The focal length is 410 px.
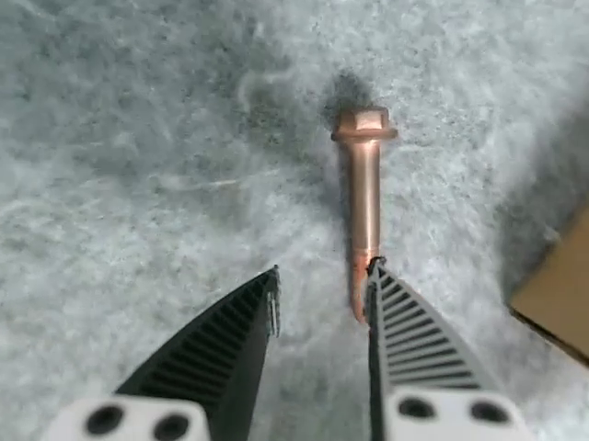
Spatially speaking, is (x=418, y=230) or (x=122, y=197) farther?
(x=418, y=230)

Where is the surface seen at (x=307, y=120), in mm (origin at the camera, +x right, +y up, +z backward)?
(4, 33, -136)

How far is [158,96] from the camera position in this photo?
4.98 inches

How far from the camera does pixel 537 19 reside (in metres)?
0.145

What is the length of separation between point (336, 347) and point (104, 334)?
0.081 m

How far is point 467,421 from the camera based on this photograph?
0.069 m

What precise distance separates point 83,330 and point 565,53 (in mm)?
193

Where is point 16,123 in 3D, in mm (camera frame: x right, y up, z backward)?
(-81, 28, -121)

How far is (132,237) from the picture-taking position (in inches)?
5.24

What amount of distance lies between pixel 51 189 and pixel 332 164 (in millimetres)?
88

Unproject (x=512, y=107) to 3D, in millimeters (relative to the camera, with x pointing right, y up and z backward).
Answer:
(78, 40, -150)

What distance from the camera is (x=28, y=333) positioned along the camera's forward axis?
13.3cm

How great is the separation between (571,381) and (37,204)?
219 millimetres

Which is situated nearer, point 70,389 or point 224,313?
point 224,313

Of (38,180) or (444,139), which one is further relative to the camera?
(444,139)

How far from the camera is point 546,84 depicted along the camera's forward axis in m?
0.150

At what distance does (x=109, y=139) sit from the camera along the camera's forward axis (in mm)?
126

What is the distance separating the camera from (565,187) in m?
0.160

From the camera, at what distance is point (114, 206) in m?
0.130

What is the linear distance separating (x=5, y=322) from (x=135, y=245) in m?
0.047

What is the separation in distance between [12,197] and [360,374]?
0.132 metres
